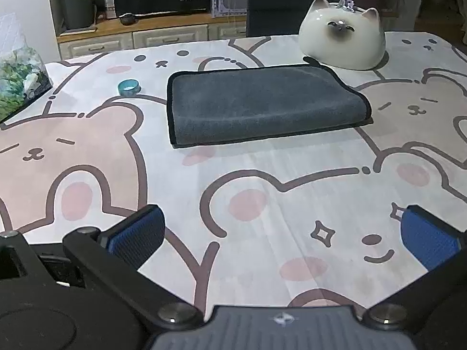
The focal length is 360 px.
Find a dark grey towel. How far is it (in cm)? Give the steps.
Location: (226, 104)
Edges: (167, 110), (358, 93)
Span in pixels = √((358 − 167)² + (110 − 93)²) = 192 px
True span ≈ 29.9 cm
Depth = focal length × true span / span in pixels = 360 × 29.9 / 192 = 56.1 cm
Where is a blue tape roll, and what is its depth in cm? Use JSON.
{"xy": [130, 87], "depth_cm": 57.4}
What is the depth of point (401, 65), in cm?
73.6
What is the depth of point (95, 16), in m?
2.06
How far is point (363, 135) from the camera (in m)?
0.53
